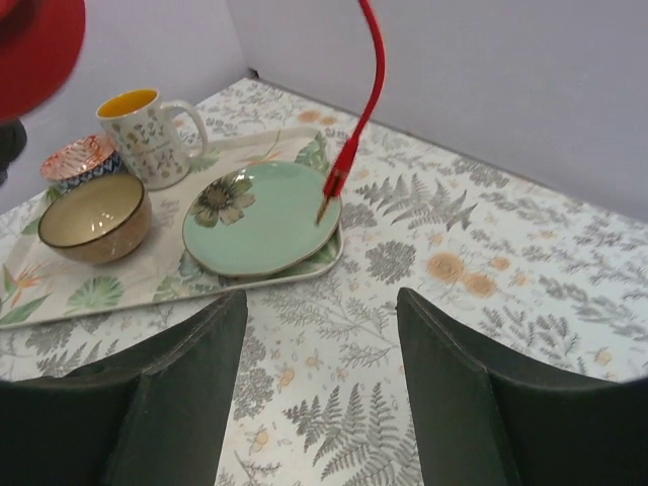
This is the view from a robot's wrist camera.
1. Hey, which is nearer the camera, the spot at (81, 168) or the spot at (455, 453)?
The spot at (455, 453).
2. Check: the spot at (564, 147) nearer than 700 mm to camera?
Yep.
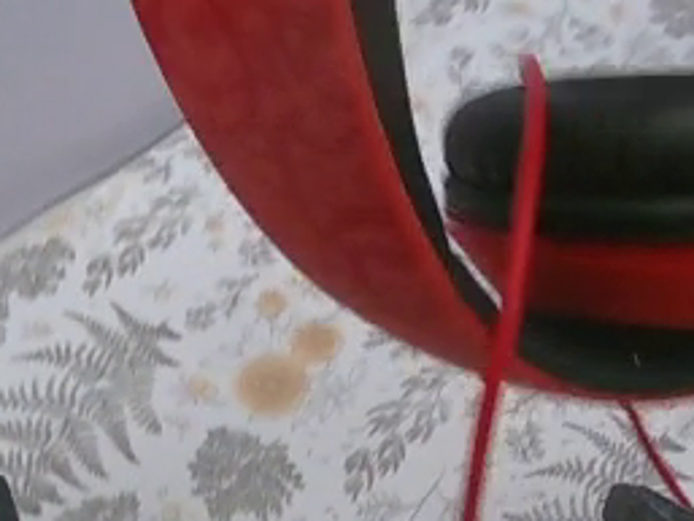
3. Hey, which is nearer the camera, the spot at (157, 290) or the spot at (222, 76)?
The spot at (222, 76).
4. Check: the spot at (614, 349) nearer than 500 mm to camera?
Yep.
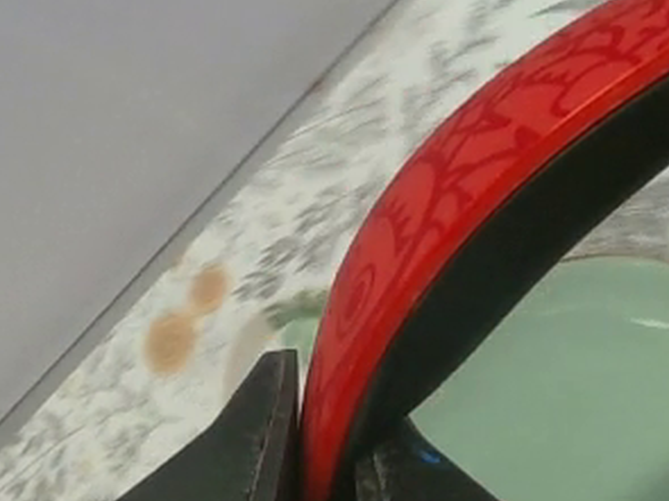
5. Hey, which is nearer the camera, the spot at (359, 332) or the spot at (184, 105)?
The spot at (359, 332).
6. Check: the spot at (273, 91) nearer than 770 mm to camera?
Yep.
